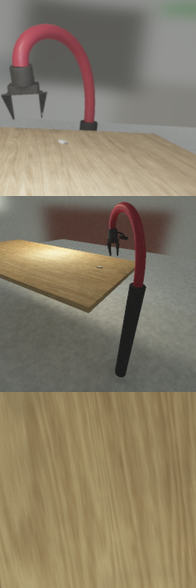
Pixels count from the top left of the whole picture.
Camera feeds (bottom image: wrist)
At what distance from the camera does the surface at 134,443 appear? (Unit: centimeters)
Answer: 20.1 centimeters
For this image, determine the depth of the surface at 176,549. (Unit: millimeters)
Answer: 211 millimeters
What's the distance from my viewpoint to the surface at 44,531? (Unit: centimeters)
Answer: 19.4 centimeters
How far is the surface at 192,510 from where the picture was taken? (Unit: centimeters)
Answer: 21.1 centimeters
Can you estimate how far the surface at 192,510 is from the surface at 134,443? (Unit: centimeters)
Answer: 6.0 centimeters
